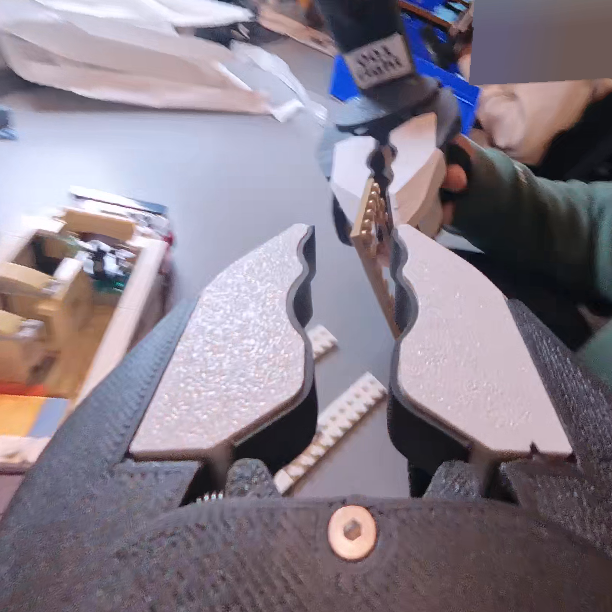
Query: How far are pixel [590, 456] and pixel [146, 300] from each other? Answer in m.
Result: They're about 0.178 meters apart.
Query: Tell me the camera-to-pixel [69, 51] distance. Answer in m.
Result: Somewhere near 0.422 meters.
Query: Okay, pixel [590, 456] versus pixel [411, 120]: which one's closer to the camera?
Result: That's pixel [590, 456].
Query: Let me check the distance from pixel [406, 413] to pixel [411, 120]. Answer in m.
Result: About 0.207 meters, straight-line.
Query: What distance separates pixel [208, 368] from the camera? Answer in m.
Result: Pixel [208, 368] sits about 0.081 meters away.
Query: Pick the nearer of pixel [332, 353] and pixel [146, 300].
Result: I'd say pixel [146, 300].
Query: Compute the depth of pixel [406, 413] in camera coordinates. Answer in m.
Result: Around 0.072 meters.
